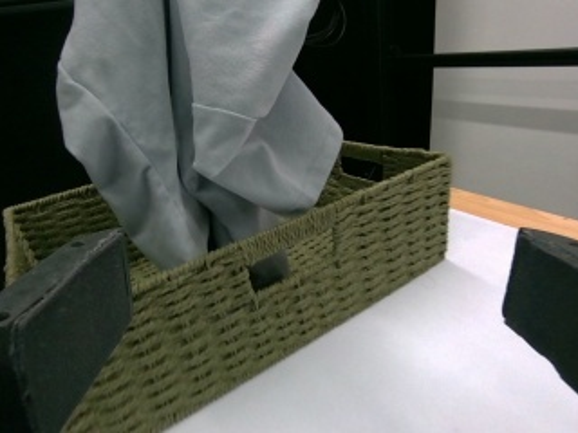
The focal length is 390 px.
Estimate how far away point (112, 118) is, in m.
0.24
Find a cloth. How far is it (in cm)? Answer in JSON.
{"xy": [203, 138], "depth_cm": 24.5}
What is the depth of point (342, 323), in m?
0.36
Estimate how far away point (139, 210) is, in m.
0.27
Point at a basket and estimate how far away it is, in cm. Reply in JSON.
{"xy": [214, 329], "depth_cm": 28.2}
